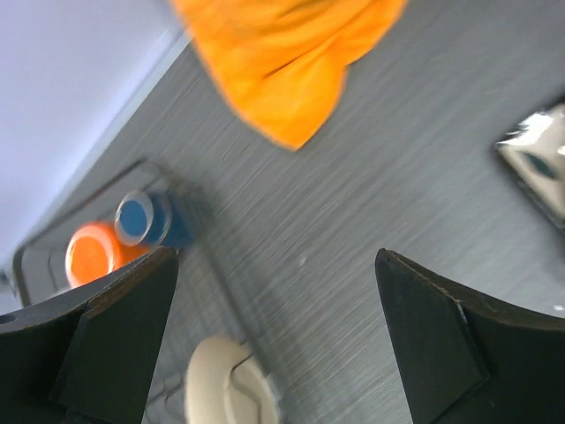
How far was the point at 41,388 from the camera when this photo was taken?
0.066 metres

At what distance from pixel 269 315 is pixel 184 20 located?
34.3cm

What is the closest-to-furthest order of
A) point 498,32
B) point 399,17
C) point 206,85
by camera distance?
point 498,32 < point 399,17 < point 206,85

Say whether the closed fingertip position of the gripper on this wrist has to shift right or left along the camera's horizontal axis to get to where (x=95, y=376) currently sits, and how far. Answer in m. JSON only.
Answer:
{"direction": "left", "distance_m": 0.043}

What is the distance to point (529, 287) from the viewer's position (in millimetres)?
310

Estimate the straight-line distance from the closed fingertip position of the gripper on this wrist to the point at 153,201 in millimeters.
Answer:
240

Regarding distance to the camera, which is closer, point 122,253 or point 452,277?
point 452,277

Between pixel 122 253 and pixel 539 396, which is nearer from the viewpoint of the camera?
pixel 539 396

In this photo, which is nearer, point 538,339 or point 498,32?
point 538,339

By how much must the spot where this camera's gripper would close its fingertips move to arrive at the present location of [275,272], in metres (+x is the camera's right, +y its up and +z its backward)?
(-0.005, -0.050, -0.255)

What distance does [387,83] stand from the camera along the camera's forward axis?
14.52 inches

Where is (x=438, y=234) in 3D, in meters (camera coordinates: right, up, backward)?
(0.153, -0.020, -0.341)

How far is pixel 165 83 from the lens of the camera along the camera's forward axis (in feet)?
1.585

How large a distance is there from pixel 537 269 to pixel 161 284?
328 millimetres

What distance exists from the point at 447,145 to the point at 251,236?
0.773 feet

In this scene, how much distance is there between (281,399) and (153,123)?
396 mm

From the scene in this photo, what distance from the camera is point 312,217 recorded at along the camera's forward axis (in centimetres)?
39.1

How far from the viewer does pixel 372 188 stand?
368 millimetres

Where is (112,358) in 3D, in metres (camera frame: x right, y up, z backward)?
(-0.046, -0.039, -0.093)

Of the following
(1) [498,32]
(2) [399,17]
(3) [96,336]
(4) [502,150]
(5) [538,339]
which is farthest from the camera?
(2) [399,17]

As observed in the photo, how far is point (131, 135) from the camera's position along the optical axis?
50.2 cm

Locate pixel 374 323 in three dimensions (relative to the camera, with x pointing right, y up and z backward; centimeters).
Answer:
(9.5, -11.4, -35.9)

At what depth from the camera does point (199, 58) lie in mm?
464

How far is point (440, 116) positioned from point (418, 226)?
0.371ft

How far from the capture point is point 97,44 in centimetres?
43.9

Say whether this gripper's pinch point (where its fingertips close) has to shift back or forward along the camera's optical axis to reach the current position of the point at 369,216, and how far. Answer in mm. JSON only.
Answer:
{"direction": "forward", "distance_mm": 218}

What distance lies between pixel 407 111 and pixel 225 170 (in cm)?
22.2
